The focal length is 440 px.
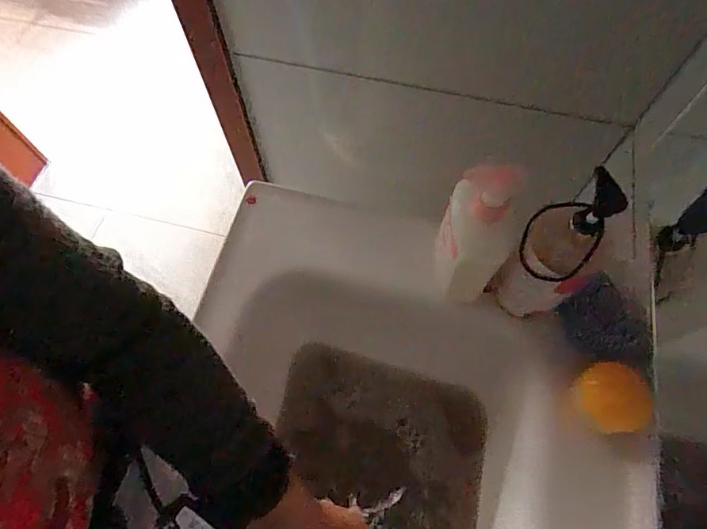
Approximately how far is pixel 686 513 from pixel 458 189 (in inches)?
17.84

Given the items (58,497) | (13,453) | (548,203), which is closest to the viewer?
(13,453)

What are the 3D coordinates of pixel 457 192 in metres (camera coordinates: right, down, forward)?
(0.098, -0.067, 0.417)

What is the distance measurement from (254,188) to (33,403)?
412 mm

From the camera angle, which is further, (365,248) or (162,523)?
(365,248)

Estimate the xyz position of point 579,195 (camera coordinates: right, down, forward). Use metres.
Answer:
(0.183, -0.055, 0.359)

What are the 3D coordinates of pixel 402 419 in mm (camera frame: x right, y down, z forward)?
(61, 194, 556)

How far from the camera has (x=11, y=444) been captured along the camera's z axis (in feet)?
0.658

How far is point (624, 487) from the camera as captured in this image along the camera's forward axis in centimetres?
44.1

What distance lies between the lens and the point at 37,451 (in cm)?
22.1

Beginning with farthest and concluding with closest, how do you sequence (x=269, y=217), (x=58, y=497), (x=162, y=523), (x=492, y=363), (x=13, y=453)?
1. (x=269, y=217)
2. (x=492, y=363)
3. (x=162, y=523)
4. (x=58, y=497)
5. (x=13, y=453)

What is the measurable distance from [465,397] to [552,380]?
0.103 metres

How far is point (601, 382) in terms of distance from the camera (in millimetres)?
429

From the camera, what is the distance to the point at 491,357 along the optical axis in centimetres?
53.5

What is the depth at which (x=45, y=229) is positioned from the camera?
0.825 feet

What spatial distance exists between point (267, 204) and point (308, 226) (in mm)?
63

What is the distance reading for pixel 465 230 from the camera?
1.417ft

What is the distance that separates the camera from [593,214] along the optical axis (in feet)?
1.162

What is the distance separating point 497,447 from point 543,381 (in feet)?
0.317

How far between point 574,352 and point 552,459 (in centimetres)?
12.1

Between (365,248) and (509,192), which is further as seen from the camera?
(365,248)

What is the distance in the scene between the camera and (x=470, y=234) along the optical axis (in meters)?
0.430

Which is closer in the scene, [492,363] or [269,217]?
[492,363]
